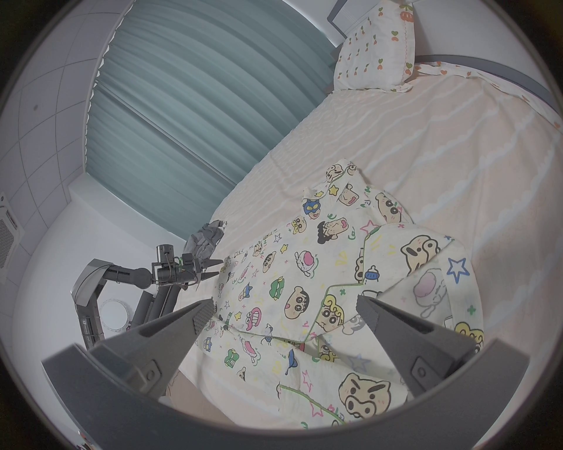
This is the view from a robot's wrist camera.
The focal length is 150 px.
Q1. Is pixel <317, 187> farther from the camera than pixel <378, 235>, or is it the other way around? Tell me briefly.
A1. Pixel <317, 187> is deeper.

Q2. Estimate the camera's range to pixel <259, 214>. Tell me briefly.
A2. Roughly 55.7cm.

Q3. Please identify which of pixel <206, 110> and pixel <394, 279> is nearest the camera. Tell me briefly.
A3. Closer: pixel <394, 279>

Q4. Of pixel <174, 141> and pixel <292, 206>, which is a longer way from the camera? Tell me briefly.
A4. Probably pixel <174, 141>.

